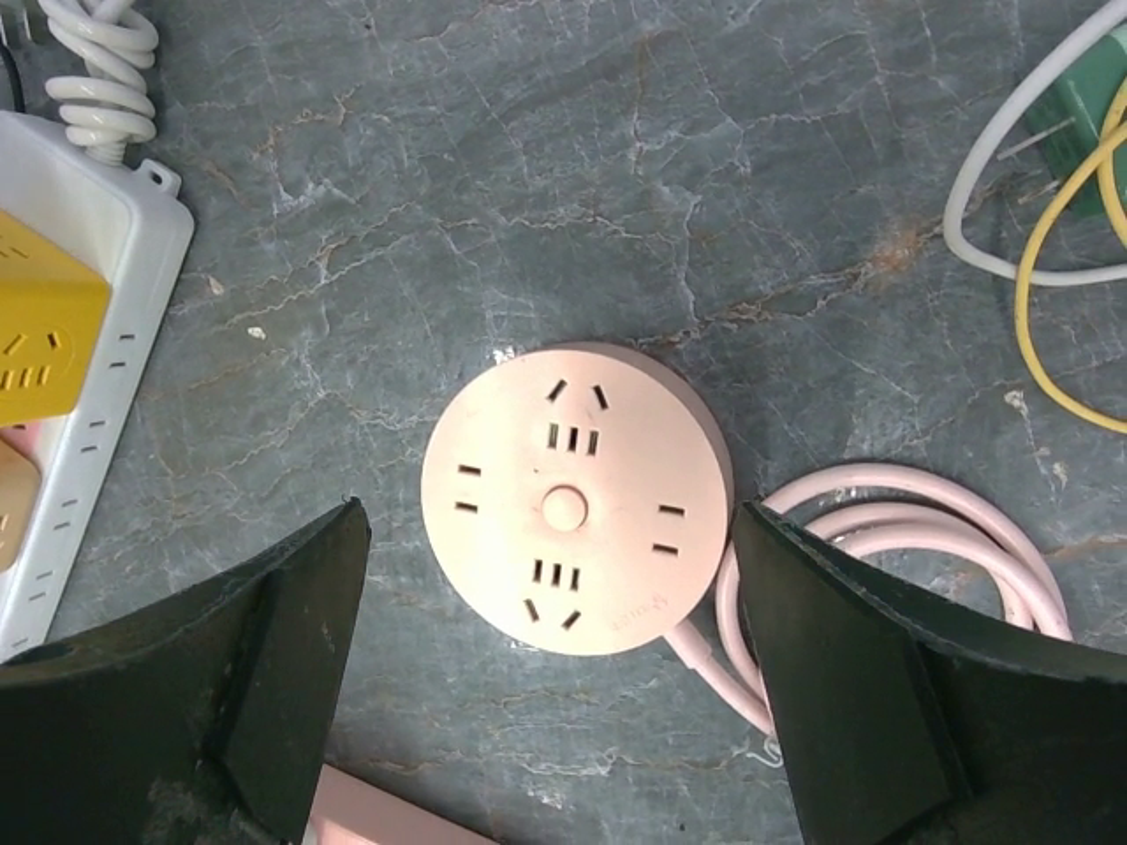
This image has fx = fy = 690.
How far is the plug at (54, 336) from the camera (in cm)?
25.3
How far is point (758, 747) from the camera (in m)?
0.243
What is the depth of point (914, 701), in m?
0.075
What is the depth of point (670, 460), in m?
0.205
